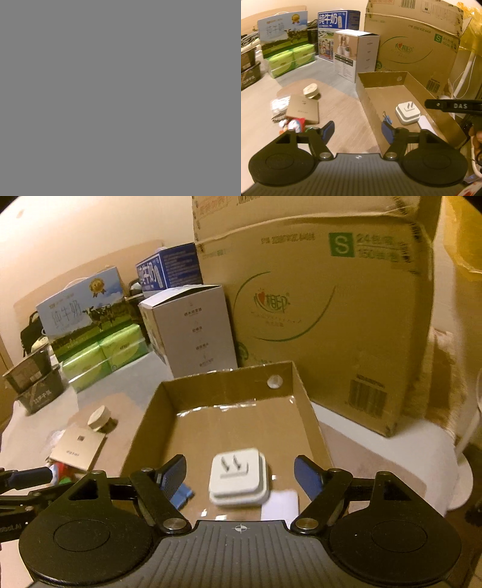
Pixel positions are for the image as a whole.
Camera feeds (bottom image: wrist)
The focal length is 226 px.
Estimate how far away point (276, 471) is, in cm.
25.8
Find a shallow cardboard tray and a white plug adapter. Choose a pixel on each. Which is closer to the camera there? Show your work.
Shallow cardboard tray: pixel (229, 380), depth ≈ 34.4 cm
White plug adapter: pixel (238, 478), depth ≈ 22.3 cm
Comparison: 22.3 < 34.4
Closer: white plug adapter
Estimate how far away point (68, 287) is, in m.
0.43
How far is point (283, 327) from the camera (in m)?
0.31
